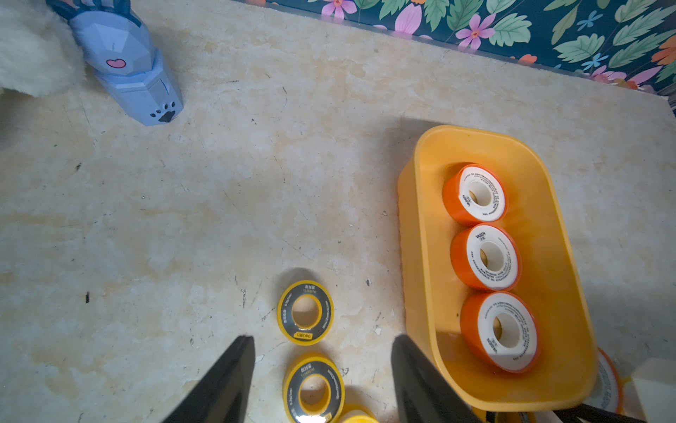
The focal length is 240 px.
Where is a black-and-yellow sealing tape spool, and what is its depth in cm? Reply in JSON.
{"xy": [313, 365], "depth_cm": 21.2}
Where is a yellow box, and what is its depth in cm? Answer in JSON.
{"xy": [557, 384], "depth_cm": 20.6}
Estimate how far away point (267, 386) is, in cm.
21.5
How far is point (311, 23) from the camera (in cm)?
36.2
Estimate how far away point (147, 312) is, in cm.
21.6
